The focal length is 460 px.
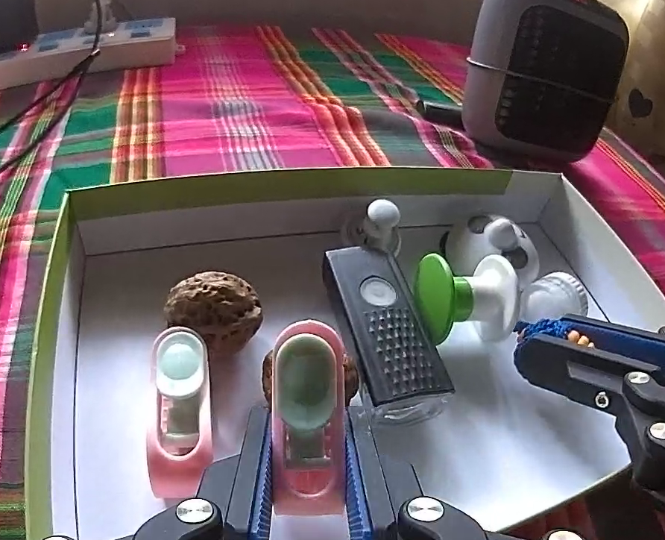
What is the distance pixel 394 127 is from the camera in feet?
0.979

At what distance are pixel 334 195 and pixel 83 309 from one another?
0.112 meters

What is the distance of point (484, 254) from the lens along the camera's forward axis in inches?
7.60

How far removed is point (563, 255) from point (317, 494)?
0.194 meters

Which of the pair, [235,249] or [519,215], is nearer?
[235,249]

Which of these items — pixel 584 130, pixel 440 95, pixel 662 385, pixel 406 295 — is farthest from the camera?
pixel 440 95

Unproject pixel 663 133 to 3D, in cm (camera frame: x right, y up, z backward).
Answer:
(59.4, 25.5, -64.4)

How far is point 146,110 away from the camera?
272mm

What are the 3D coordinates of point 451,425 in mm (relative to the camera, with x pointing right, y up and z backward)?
(42, -53, -149)

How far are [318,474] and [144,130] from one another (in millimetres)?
232

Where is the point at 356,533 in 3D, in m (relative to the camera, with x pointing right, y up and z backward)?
(0.005, -0.049, -0.077)

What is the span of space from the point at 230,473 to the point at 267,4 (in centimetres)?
53.3

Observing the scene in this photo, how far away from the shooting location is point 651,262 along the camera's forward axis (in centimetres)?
25.4

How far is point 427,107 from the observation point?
0.329m

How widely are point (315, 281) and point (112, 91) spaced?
23.3 cm

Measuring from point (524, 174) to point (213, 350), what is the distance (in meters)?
0.173

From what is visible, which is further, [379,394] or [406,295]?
[406,295]

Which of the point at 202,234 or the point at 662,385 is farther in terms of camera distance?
the point at 202,234

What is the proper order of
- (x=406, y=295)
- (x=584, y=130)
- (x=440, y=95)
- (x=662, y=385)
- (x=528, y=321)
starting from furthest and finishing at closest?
(x=440, y=95)
(x=584, y=130)
(x=528, y=321)
(x=406, y=295)
(x=662, y=385)

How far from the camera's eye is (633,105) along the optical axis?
62.0cm

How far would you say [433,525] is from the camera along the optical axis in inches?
2.80

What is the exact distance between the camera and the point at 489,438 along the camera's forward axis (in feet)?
0.482

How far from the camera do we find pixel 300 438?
10.2 cm
